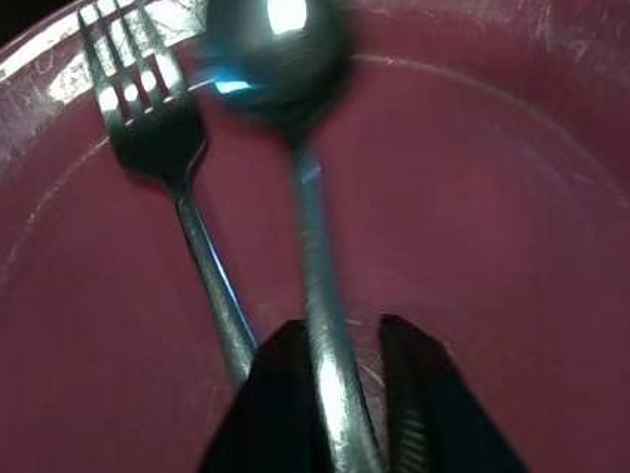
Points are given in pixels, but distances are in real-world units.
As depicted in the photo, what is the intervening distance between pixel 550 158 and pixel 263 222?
0.201 feet

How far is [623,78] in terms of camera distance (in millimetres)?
130

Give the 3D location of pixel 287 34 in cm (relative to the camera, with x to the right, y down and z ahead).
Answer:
(-0.6, -4.4, 13.3)

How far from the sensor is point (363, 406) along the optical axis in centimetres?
9.6

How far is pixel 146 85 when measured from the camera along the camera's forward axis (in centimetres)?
13.9

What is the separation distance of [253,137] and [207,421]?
0.06 m

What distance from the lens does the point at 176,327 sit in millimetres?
115

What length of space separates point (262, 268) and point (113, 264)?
33mm

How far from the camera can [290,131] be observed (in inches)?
5.21

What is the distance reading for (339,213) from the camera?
124 millimetres

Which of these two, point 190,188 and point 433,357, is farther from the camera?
point 190,188

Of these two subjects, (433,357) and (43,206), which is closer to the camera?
(433,357)

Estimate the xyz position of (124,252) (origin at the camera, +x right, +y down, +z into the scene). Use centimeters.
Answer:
(-4.0, 0.3, 12.6)

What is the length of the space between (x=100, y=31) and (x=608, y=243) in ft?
0.39

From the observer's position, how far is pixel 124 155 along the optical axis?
0.13 m

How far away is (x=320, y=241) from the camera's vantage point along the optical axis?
118 mm
